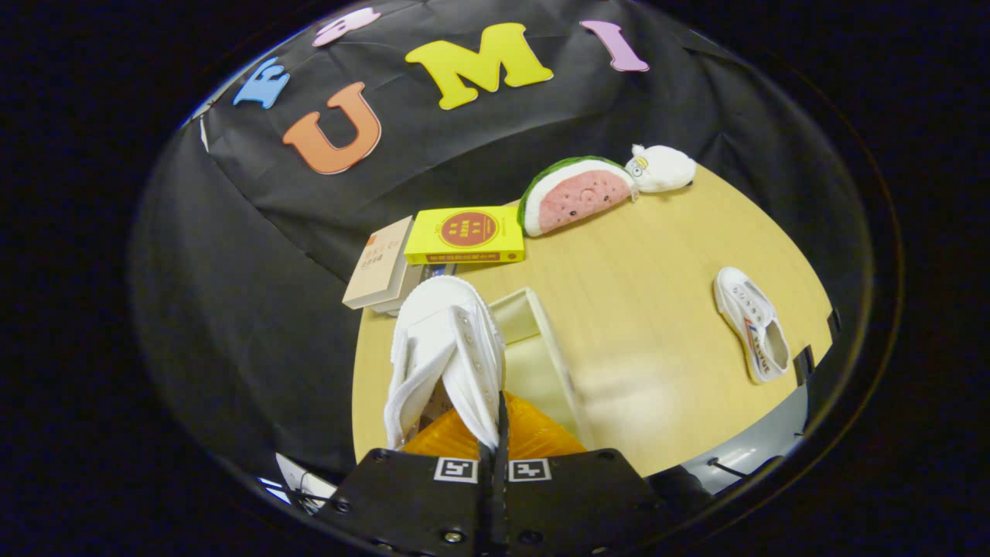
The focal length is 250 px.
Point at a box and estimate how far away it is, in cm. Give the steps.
Location: (469, 234)
Edge pixels: (410, 236), (522, 233)
Apparent size = √((522 − 410)² + (236 − 233)²) = 112 px
True size ≈ 26.1 cm
Distance = focal length × true size / apparent size = 250 × 26.1 / 112 = 58.3 cm
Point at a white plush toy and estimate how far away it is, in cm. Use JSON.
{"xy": [661, 169], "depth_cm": 44.8}
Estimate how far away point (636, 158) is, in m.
0.499
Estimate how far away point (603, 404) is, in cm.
30.8
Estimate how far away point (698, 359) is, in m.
0.281
